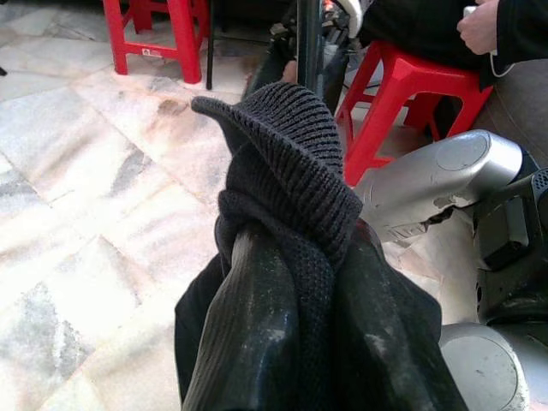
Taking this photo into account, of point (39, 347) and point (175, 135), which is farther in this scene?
point (175, 135)

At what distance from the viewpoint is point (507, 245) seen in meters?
0.267

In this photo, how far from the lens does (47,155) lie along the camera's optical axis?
43.43 inches

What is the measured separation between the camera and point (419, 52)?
2.750 feet

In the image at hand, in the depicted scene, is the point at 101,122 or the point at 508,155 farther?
the point at 101,122

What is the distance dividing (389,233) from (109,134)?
107.0cm

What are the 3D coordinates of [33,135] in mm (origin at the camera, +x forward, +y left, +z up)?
(1140, 814, 233)

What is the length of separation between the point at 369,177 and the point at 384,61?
58.8 centimetres

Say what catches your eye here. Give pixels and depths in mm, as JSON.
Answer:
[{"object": "knit fabric", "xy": [288, 136], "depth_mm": 72}]

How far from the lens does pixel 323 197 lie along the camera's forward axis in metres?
0.065

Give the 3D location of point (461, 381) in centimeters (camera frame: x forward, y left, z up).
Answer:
(23.2, -12.3, -11.8)

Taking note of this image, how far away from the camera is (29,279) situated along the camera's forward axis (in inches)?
34.84

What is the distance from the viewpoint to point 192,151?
119.4 centimetres

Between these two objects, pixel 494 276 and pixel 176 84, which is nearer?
pixel 494 276

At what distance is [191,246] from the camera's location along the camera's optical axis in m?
0.993

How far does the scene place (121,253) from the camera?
95.1cm

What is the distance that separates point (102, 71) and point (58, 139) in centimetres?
37.7

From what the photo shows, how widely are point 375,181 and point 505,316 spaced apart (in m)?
0.218
